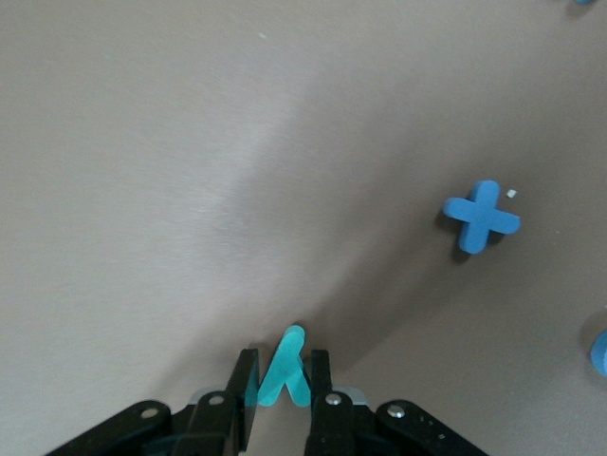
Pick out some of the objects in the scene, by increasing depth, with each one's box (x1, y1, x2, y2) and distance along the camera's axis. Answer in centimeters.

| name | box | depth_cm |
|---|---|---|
| blue cross-shaped piece | [443, 180, 521, 254] | 14.7 |
| blue cross-shaped piece | [258, 325, 311, 407] | 15.4 |

